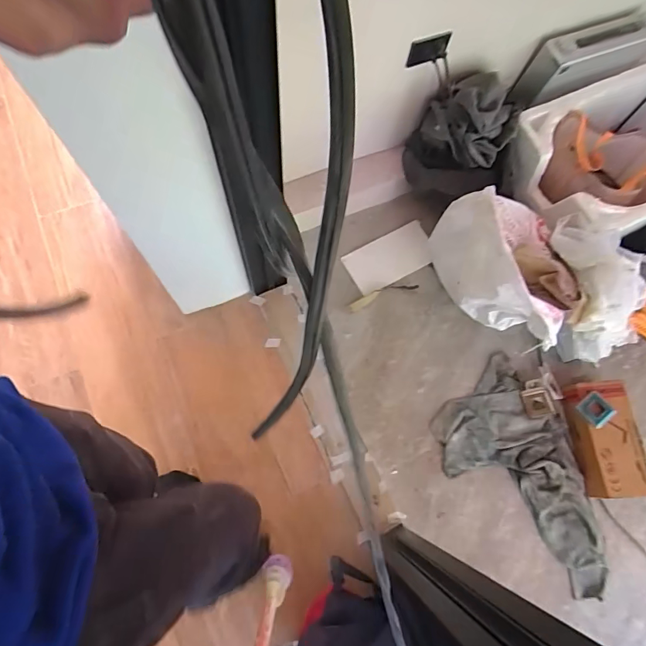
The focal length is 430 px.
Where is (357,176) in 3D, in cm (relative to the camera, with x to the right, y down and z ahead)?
(12.3, -52.7, 153.6)

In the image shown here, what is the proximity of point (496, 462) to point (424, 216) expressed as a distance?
86.8 centimetres

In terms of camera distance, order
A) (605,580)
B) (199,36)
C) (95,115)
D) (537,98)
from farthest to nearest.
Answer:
(537,98), (605,580), (95,115), (199,36)

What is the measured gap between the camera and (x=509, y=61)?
1.364 m

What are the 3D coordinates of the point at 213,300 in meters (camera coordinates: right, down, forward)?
(-0.318, -0.066, 1.246)

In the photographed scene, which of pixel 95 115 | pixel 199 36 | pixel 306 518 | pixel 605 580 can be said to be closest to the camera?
pixel 199 36

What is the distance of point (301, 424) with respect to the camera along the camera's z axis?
1171 mm

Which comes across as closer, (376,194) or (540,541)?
(540,541)

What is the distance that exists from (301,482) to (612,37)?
1600mm

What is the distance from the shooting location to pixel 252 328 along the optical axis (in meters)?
1.270

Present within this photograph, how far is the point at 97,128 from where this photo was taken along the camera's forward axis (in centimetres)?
78.7

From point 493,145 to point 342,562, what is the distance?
4.068 ft

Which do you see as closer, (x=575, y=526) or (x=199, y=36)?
(x=199, y=36)

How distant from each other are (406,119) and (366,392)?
0.908 m

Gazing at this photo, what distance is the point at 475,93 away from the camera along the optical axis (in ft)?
3.927

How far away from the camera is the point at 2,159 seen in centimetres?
143.4

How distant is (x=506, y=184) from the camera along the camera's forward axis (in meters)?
1.328

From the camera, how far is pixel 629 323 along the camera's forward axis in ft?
3.874

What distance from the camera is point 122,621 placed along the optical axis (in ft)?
1.222

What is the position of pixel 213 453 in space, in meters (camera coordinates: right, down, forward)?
(-0.295, 0.351, 1.154)

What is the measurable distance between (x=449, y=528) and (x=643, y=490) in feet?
1.822

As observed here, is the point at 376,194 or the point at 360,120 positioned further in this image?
the point at 376,194

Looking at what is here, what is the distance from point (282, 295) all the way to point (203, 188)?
0.492 meters
